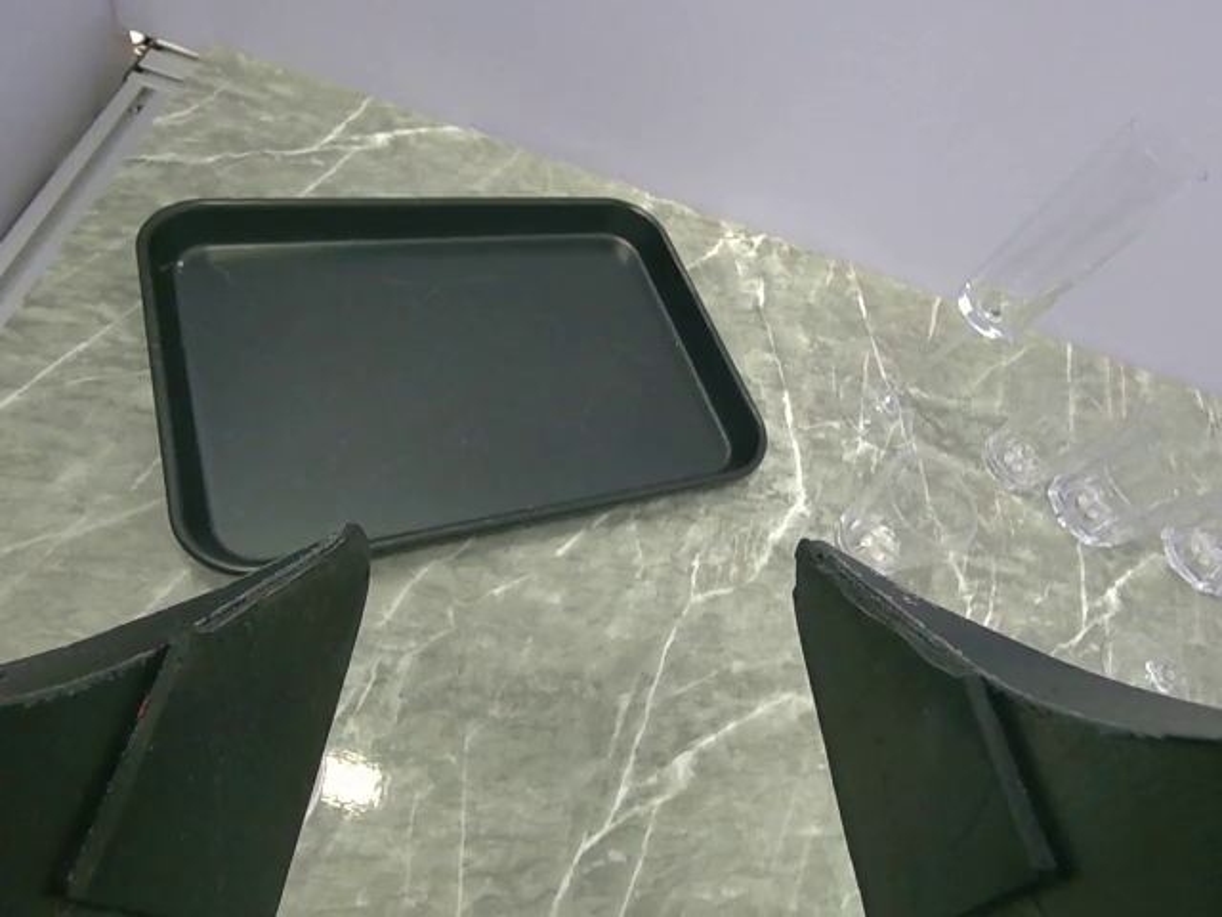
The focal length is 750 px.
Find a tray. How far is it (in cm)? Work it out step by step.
Position in the image: (417, 371)
Opposite edges: (156, 394), (709, 323)
Apparent size = √((709 − 156)² + (394 − 323)²) = 558 px
Actual size ≈ 34.2 cm
Distance = focal length × actual size ÷ apparent size = 750 × 34.2 ÷ 558 = 46.0 cm
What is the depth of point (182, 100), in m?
0.501
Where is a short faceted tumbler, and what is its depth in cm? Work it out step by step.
Position in the image: (913, 514)
Opposite edges: (870, 482), (948, 553)
Apparent size = √((948 − 870)² + (553 − 482)²) = 105 px
Actual size ≈ 7.2 cm
Distance = focal length × actual size ÷ apparent size = 750 × 7.2 ÷ 105 = 51.4 cm
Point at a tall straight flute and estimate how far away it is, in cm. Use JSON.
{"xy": [1110, 201], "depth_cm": 39.0}
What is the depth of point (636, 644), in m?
0.412
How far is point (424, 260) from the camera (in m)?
0.499
